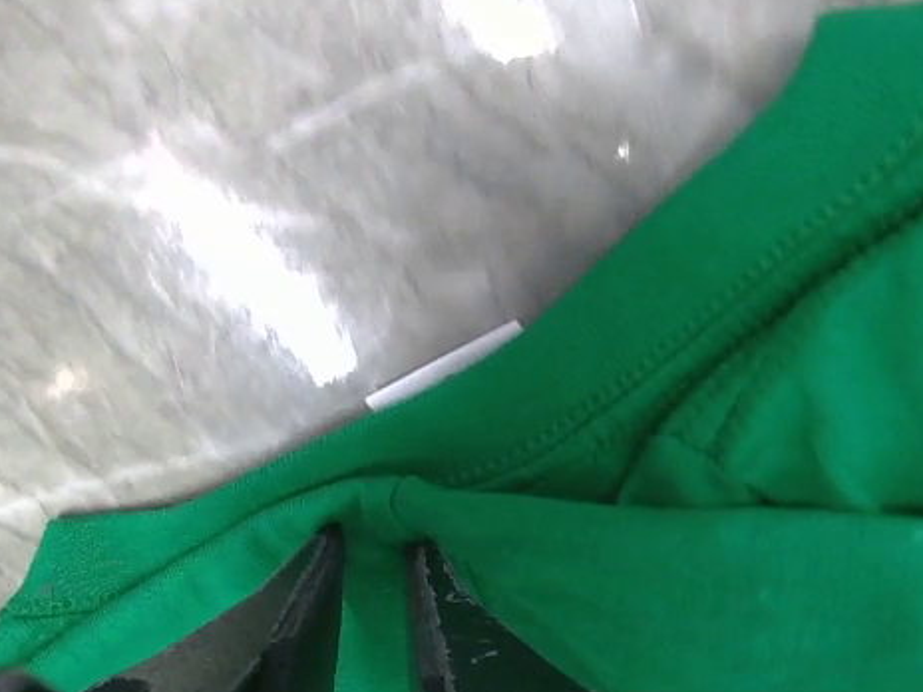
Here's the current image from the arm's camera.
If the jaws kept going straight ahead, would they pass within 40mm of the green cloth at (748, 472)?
nope
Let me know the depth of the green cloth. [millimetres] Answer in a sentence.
It's 136mm away.
